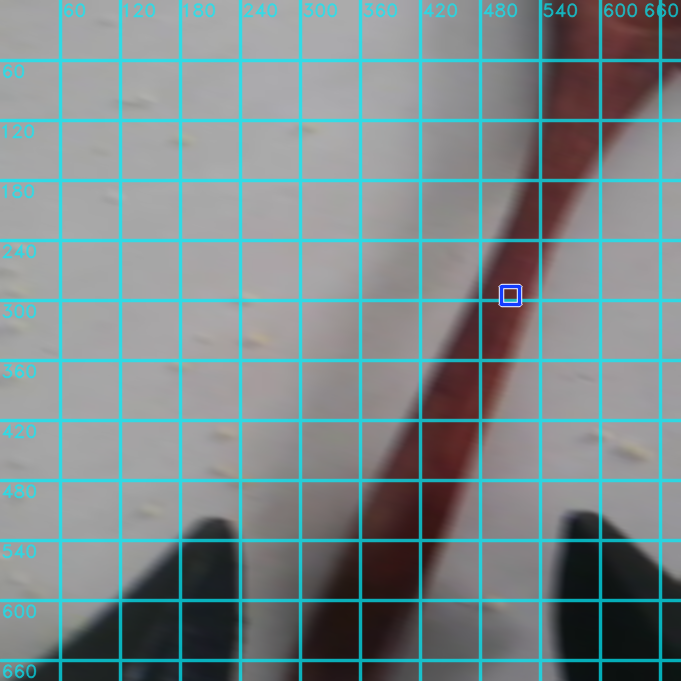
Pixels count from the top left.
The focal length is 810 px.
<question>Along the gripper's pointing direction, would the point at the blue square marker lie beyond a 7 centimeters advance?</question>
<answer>nope</answer>
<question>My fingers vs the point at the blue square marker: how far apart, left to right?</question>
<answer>Around 1.9 centimeters right.</answer>
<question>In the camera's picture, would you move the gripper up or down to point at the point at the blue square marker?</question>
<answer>Needs to go up.</answer>
